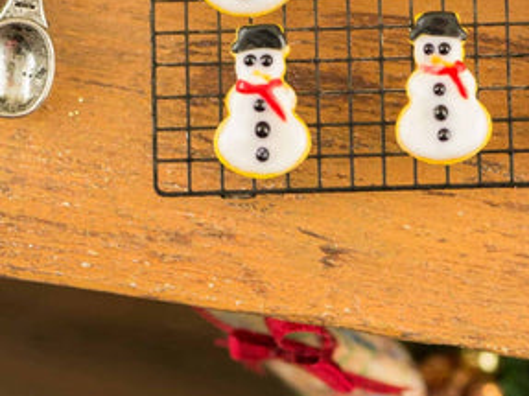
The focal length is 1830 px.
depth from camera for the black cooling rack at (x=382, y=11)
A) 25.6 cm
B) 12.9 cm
B) 12.9 cm
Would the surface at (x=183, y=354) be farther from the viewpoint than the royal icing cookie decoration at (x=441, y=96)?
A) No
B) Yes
B) Yes
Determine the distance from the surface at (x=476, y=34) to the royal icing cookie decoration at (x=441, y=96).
0.8 cm
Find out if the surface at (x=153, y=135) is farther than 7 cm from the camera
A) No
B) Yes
B) Yes
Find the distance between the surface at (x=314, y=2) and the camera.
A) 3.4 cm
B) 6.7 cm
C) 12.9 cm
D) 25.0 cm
C) 12.9 cm
